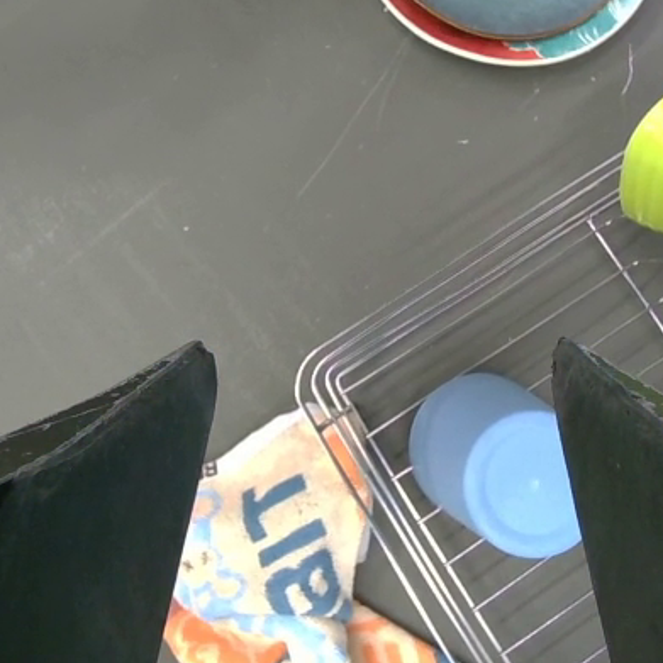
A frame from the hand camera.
Question: Suppose a sheet of paper hides the photo's right half. Would most of the dish rack @ [572, 270] be hidden?
Answer: Yes

Question: To lose sight of the dish rack @ [572, 270] as quickly as possible by panning, which way should the camera go, right or left?
Answer: Left

